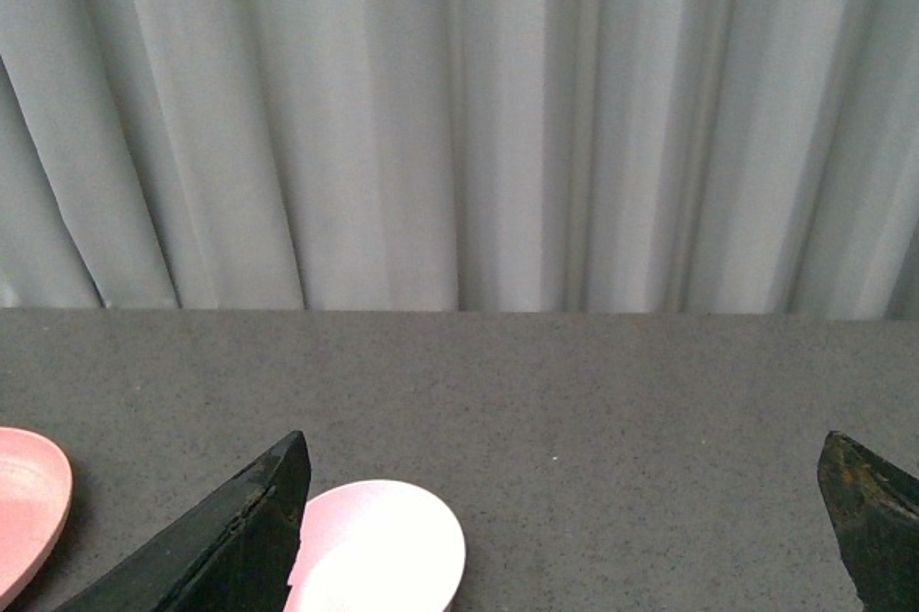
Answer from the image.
How much should the end effector move right or left, up or down, and forward or back to get to the bowl at (377, 572) in centimetres?
Answer:
left by 9.1 centimeters, down by 29.0 centimeters, forward by 19.3 centimeters
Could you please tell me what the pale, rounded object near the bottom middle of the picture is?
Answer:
It looks like a shallow, pale pinkish-white bowl or dish.
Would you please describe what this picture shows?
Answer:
Two round, shallow dishes, one salmon pink and one pale pinkish-white, sit on a dark grey speckled surface in front of a grey curtain, with dark gripper fingers at the lower edges.
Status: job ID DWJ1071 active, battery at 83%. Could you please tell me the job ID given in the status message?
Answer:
The job ID is DWJ1071.
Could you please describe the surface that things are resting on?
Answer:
They are resting on a flat, dark grey, speckled surface.
